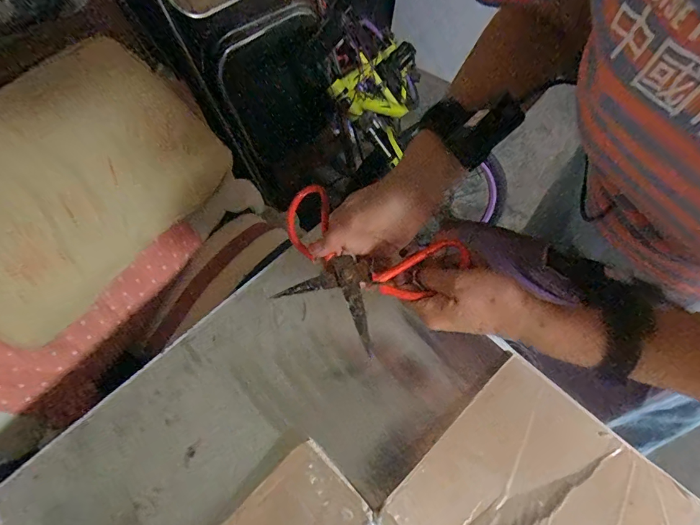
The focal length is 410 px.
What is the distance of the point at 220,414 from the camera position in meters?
0.543

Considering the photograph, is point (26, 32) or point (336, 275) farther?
point (26, 32)

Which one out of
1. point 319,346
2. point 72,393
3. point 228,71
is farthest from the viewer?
point 228,71

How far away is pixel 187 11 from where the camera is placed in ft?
3.281

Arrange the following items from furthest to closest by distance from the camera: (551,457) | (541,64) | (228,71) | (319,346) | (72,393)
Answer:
(228,71)
(72,393)
(319,346)
(551,457)
(541,64)

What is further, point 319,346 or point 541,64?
point 319,346

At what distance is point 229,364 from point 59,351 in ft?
1.060

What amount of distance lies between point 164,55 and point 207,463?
91.9 centimetres

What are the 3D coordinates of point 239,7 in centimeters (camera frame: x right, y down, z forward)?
(-29.0, -66.9, 107.7)

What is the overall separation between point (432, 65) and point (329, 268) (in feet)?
6.472

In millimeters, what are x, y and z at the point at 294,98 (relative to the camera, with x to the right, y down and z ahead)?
(-193, -575, 1430)

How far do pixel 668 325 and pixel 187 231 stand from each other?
770 mm

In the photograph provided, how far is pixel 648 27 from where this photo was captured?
0.731 ft

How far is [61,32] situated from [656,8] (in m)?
1.079

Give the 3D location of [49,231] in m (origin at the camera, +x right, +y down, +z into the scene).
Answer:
(-0.460, -0.048, 0.634)

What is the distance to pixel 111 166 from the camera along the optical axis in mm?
706

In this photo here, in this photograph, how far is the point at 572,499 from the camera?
1.451 feet

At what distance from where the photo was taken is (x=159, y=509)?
0.484 meters

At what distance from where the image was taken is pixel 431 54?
203.1cm

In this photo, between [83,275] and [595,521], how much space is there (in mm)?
789

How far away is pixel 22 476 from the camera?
50.2 cm

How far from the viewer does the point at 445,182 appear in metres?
0.387

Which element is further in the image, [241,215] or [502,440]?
[241,215]
